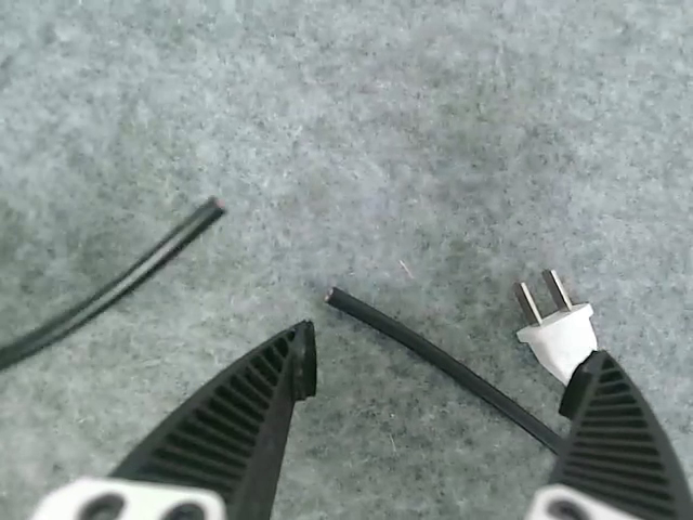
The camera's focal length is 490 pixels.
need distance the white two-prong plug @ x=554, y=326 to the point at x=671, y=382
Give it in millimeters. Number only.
58
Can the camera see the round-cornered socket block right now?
no
